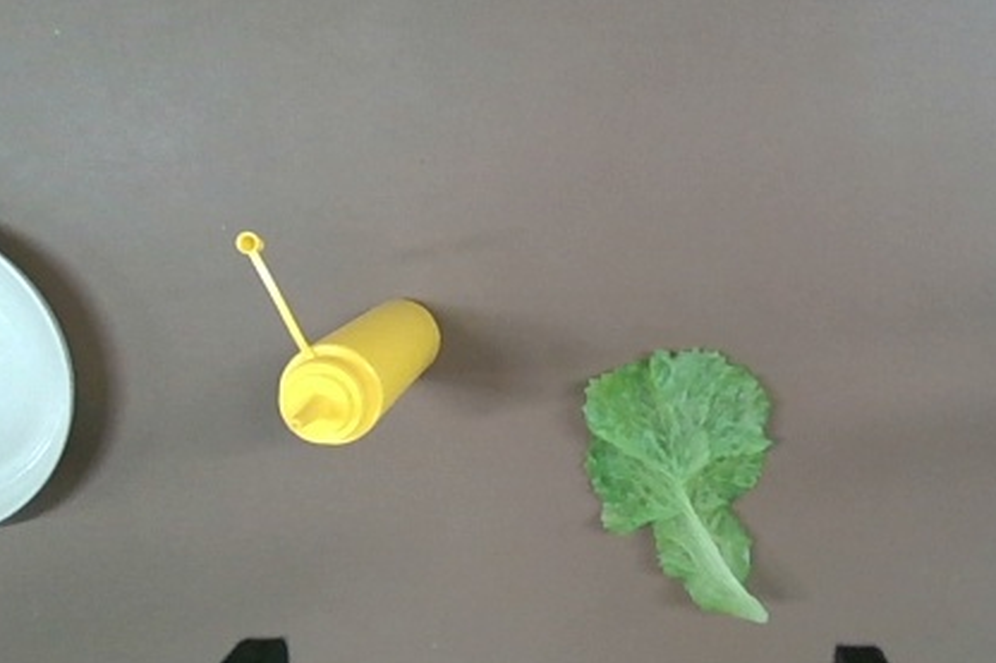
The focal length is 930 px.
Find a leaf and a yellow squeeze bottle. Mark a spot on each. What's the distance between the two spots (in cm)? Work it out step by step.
Leaf: at (681, 443), depth ≈ 54.6 cm
Yellow squeeze bottle: at (350, 374), depth ≈ 41.2 cm
Difference in the image plane ≈ 16.1 cm
Depth difference = 54.6 - 41.2 = 13.4 cm
Distance = √(difference in the image plane² + depth difference²) = √(16.1² + 13.4²) = 20.9 cm
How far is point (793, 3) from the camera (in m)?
0.522
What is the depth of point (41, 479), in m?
0.549
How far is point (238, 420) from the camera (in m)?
0.568
